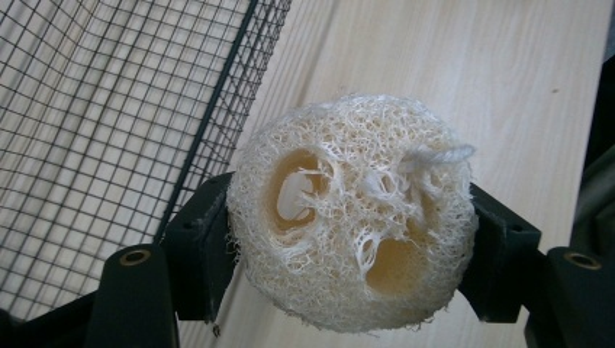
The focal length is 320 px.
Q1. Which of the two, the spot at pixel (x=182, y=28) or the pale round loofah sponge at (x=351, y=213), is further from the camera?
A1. the spot at pixel (x=182, y=28)

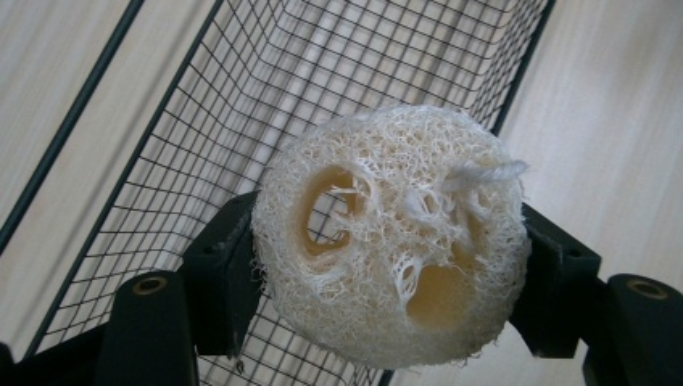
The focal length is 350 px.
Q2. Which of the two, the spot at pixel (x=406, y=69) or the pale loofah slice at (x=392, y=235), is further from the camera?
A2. the spot at pixel (x=406, y=69)

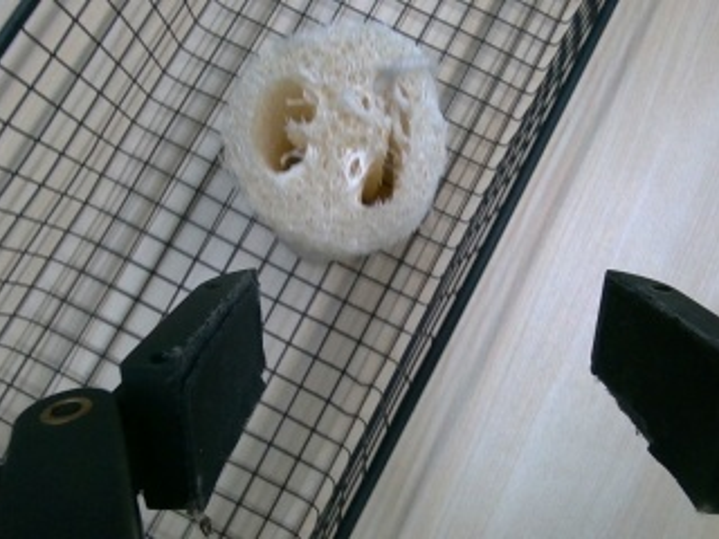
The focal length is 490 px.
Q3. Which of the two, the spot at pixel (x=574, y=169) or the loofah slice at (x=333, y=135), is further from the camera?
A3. the spot at pixel (x=574, y=169)

